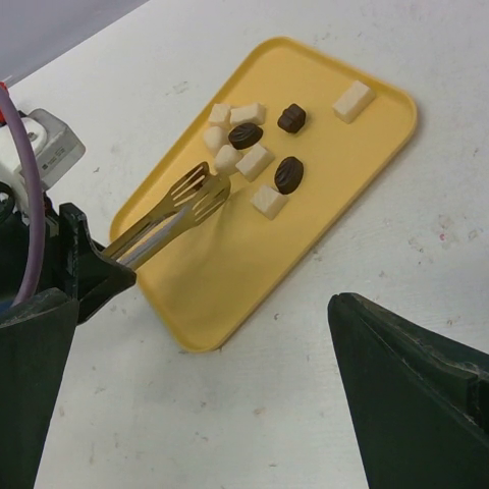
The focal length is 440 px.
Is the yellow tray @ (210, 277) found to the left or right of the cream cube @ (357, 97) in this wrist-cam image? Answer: Left.
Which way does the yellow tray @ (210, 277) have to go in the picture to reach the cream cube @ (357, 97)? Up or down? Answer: Up.
